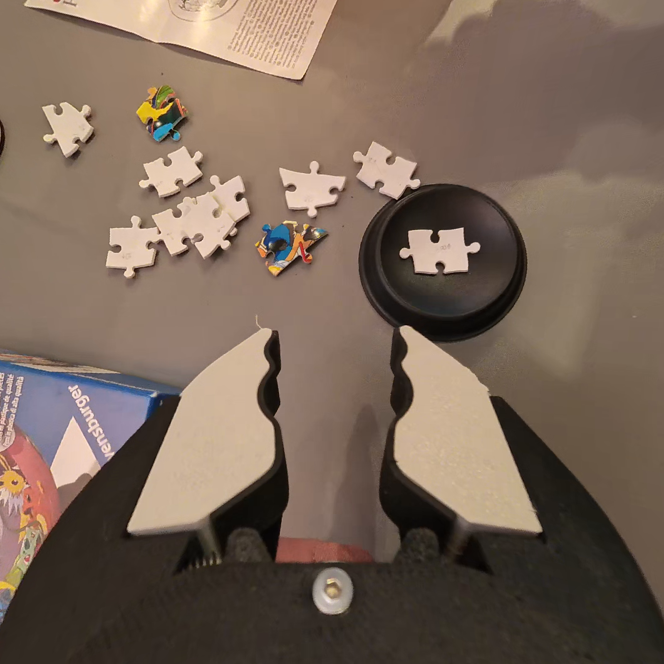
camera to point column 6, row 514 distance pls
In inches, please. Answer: 5.3 in.
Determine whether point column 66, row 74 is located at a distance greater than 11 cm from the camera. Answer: yes
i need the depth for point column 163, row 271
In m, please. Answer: 0.206 m, roughly.
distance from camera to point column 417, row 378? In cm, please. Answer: Estimated at 9.6 cm.
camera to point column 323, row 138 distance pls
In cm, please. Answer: 21.5 cm.
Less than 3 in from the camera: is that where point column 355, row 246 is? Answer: no
